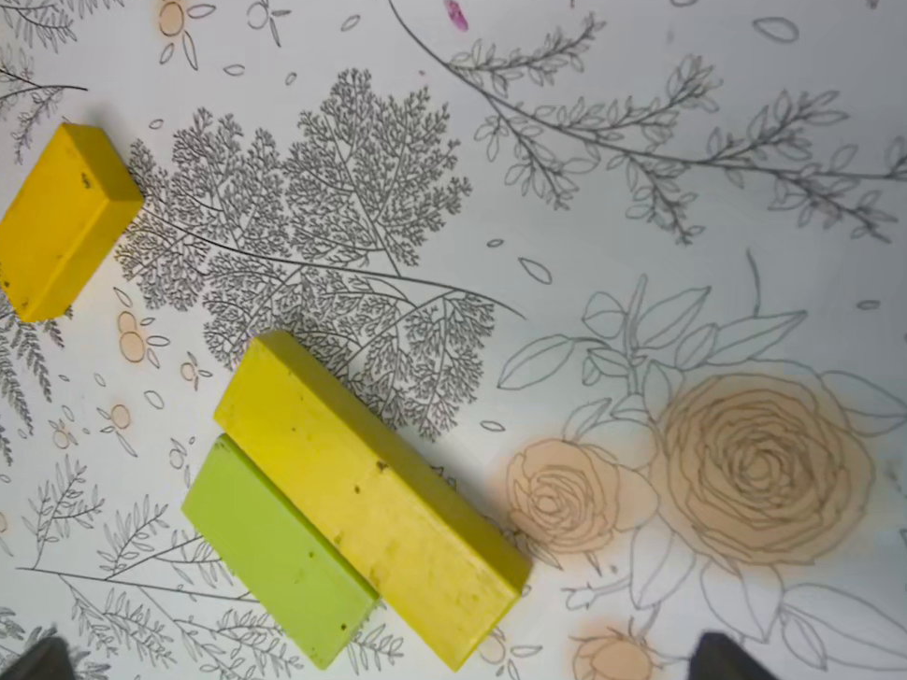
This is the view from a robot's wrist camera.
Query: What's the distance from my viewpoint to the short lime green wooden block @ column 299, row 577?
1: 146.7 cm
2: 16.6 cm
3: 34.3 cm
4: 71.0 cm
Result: 2
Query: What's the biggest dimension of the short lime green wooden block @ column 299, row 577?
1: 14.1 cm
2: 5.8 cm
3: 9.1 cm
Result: 2
